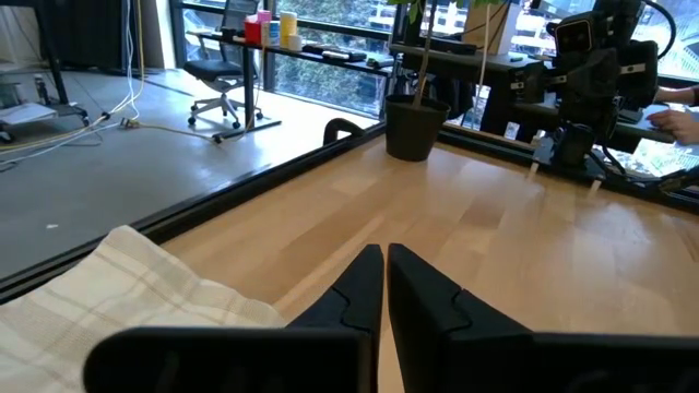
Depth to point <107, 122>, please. 10.0 feet
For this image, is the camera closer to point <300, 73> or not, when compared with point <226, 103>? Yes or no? no
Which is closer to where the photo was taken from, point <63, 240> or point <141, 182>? point <63, 240>
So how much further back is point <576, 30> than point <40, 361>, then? 1.0 feet
